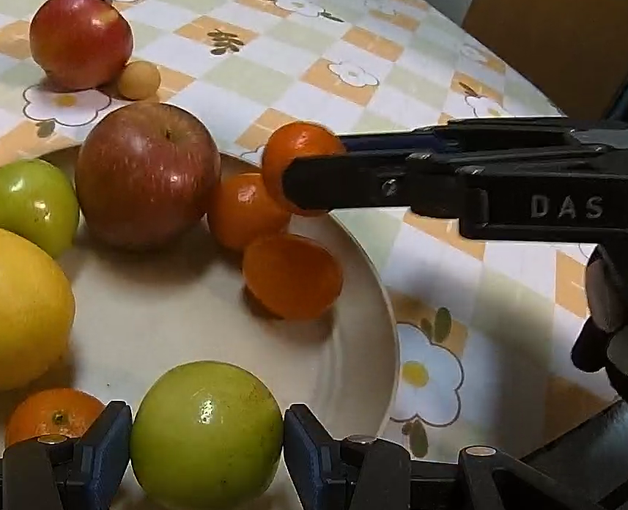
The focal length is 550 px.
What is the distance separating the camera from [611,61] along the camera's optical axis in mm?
831

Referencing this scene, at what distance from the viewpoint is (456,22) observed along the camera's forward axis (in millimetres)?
1432

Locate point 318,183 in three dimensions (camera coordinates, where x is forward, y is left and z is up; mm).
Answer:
(183, -2, 24)

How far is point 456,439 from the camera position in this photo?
0.231m

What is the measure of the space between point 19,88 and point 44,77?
2.0cm

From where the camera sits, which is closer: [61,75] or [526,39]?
[61,75]

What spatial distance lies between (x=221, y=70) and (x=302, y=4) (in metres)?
0.199

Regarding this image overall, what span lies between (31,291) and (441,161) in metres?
0.133

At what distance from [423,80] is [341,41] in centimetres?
8.2

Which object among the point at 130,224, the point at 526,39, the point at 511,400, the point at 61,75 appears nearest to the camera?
the point at 130,224

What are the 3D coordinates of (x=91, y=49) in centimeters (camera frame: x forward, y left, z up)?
(28.4, 12.3, 12.2)

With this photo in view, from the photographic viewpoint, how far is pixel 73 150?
236 millimetres

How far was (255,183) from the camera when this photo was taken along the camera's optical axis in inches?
9.41

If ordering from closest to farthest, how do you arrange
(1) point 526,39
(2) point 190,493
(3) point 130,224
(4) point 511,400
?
(2) point 190,493 → (3) point 130,224 → (4) point 511,400 → (1) point 526,39

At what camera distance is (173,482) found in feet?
0.408

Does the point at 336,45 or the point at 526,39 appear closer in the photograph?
the point at 336,45

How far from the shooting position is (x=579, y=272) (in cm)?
35.2

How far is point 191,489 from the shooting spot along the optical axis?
0.124 meters

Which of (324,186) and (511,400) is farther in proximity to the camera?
(511,400)

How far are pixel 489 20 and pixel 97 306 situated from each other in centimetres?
91.1

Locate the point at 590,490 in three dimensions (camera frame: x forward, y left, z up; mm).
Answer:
(236, -147, -114)

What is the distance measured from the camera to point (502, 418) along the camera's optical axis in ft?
0.812

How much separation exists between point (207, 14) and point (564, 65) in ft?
2.326
